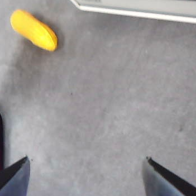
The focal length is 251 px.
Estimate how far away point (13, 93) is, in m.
0.503
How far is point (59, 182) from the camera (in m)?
0.399
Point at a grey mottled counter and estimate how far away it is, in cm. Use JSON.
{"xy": [130, 104], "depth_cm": 36.7}
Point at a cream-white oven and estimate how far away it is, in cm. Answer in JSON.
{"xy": [157, 6], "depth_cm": 32.8}
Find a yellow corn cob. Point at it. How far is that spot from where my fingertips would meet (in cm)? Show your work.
Where the fingertips would meet: at (89, 162), depth ~ 13.4 cm
Yellow corn cob: at (34, 30), depth ~ 46.0 cm
Ahead = object depth - fingertip depth = 46.0 - 13.4 = 32.6 cm
Right of the fingertips ~ -10.1 cm
Down from the fingertips ~ -17.8 cm
Total distance = sqrt(ahead**2 + right**2 + down**2) = sqrt(32.6**2 + (-10.1)**2 + (-17.8)**2) = 38.5 cm
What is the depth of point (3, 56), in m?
0.547
